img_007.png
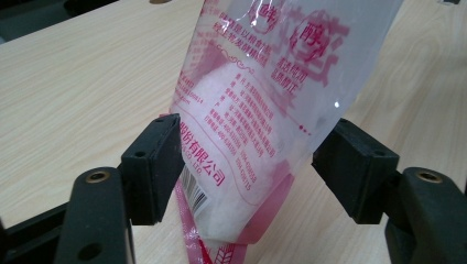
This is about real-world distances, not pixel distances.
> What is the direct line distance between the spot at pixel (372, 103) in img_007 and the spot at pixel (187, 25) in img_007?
298 mm
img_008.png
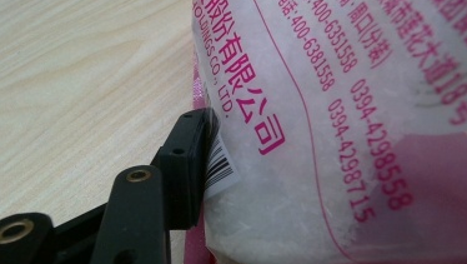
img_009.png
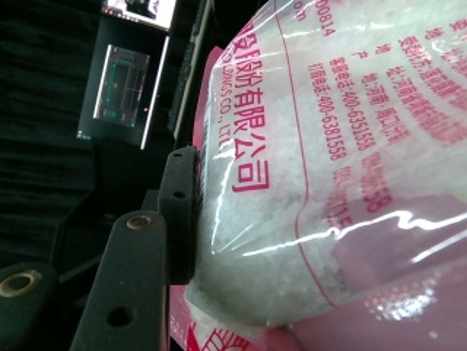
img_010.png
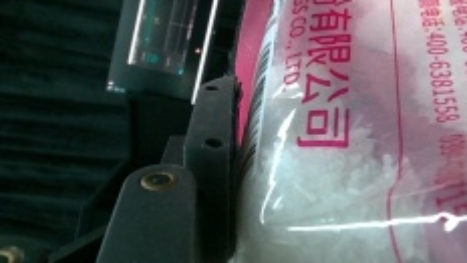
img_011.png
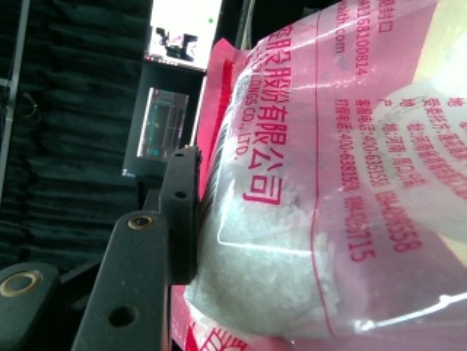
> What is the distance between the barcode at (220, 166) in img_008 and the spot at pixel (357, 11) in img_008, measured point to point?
51 mm
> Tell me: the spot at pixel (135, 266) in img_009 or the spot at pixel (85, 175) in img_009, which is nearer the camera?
the spot at pixel (135, 266) in img_009
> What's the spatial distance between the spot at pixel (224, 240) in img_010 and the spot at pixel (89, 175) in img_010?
2366 mm
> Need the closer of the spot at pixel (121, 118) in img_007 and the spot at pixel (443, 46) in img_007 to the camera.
the spot at pixel (121, 118) in img_007
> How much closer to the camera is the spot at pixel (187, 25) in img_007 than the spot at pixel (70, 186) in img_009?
1708 mm
